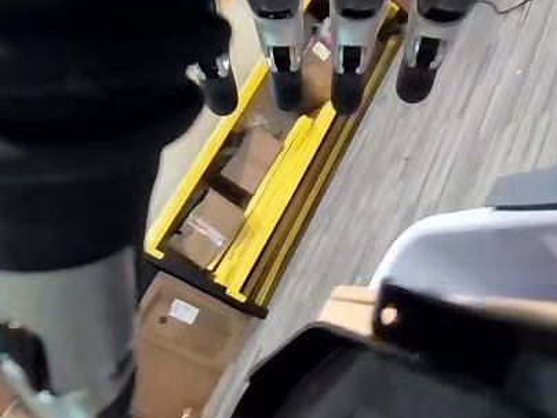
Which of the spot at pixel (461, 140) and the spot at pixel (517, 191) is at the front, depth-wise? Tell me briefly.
The spot at pixel (517, 191), by the look of it.
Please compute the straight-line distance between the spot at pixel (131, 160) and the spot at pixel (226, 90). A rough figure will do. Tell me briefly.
Roughly 11 cm in a straight line.
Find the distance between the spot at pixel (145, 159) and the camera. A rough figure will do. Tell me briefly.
8 cm from the camera.
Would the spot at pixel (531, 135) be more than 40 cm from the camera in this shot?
Yes.
